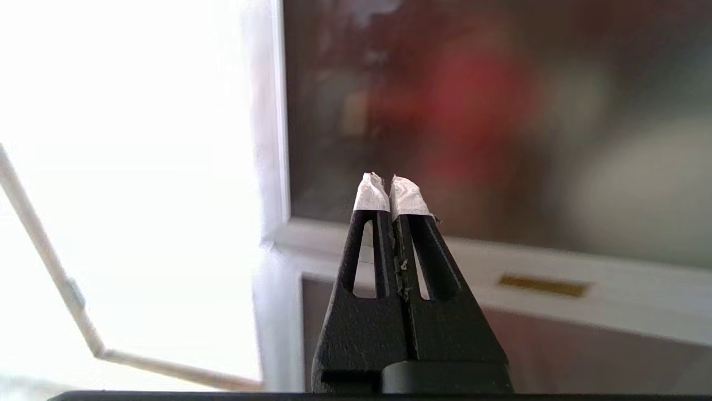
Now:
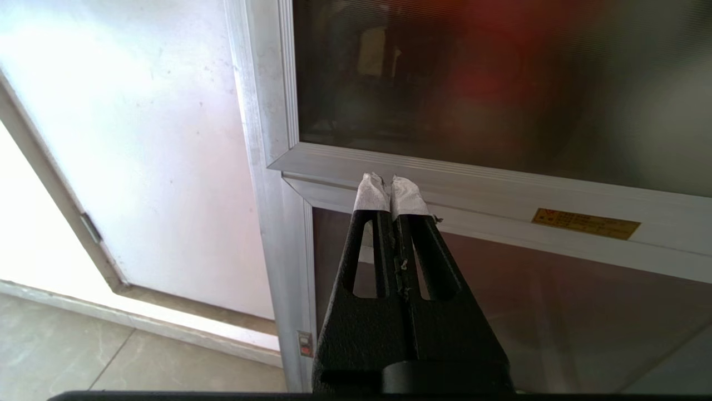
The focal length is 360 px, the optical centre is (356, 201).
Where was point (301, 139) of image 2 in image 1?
[293, 212]
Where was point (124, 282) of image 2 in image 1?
[104, 348]
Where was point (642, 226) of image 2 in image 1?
[593, 286]
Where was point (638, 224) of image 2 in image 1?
[589, 284]
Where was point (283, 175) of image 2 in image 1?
[276, 244]
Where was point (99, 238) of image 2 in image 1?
[81, 305]
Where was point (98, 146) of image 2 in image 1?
[94, 213]
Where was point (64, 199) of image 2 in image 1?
[52, 264]
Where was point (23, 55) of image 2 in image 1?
[34, 132]
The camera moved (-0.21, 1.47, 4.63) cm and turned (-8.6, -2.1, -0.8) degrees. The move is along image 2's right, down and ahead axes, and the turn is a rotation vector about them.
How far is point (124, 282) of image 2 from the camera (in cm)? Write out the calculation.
In image 1: (104, 348)
Lens distortion: small
Without the rotation = (104, 348) rotated by (8.6, 2.1, 0.8) degrees = (133, 282)
Disparity in x = 133 - 124 = 9 px, too small to triangulate
Depth by eye: about 108.1 cm
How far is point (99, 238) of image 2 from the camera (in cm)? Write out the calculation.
In image 1: (81, 305)
Lens distortion: small
Without the rotation = (81, 305) rotated by (8.6, 2.1, 0.8) degrees = (108, 243)
Disparity in x = 108 - 99 = 9 px, too small to triangulate
Depth by eye: about 95.7 cm
